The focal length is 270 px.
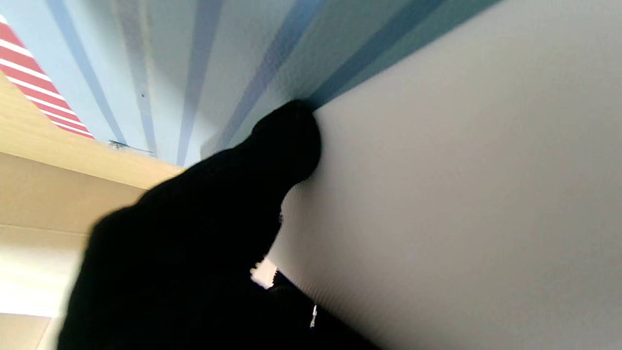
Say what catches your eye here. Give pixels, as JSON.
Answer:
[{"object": "white roll", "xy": [461, 194]}]

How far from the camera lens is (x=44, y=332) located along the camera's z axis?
305 mm
